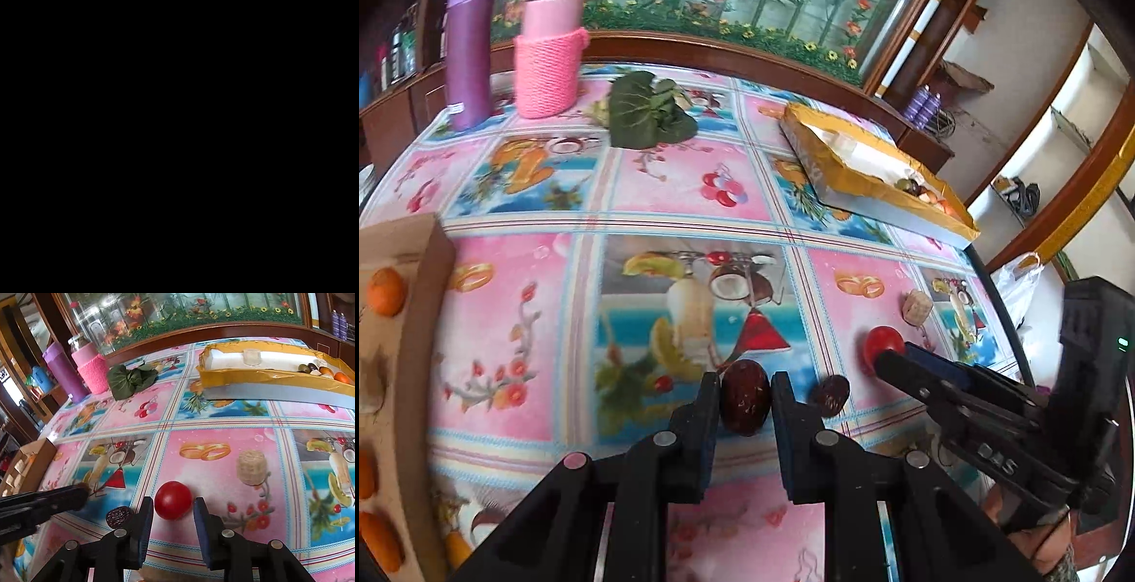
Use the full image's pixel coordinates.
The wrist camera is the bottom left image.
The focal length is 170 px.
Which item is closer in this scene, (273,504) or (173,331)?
(273,504)

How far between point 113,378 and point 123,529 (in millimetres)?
323

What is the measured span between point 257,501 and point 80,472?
0.228 metres

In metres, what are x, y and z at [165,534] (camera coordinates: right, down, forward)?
(-0.009, 0.080, 0.120)

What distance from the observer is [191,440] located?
187 mm

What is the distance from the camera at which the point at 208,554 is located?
2.45 inches

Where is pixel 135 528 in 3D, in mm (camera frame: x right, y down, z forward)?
(-22, 48, 76)

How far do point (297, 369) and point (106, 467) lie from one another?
37.8 centimetres

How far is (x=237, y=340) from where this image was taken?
373 millimetres

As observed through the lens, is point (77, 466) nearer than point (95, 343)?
Yes

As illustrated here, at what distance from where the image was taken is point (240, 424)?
18.4 centimetres

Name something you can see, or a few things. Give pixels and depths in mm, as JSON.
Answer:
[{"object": "red tomato", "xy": [173, 500], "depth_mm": 114}, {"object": "yellow tray", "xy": [281, 380], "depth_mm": 168}]

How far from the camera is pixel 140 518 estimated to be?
0.085 m

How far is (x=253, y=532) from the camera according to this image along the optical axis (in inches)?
3.98

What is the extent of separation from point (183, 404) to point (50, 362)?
0.441 m

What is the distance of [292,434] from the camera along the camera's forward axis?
6.02 inches

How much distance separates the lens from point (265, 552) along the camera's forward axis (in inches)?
2.28

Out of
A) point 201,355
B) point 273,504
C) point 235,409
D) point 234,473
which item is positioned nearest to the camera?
point 273,504
